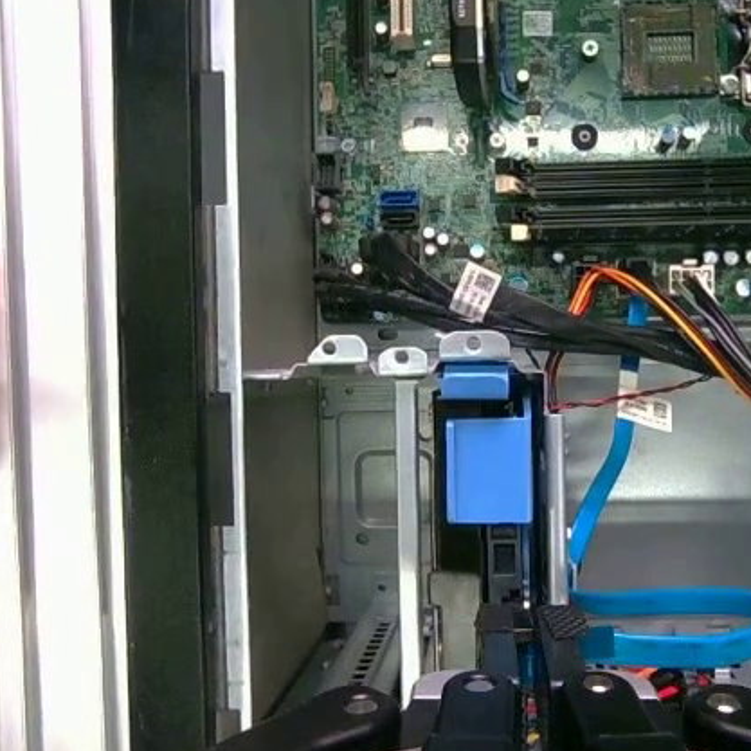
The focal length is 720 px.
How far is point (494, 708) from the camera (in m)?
0.107
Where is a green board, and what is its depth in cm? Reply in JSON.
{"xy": [406, 130], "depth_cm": 31.9}
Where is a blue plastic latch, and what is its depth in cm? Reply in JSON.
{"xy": [487, 449], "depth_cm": 17.8}
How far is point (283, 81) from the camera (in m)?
0.274
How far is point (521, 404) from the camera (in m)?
0.185
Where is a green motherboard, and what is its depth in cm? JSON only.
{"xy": [550, 175], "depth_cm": 31.0}
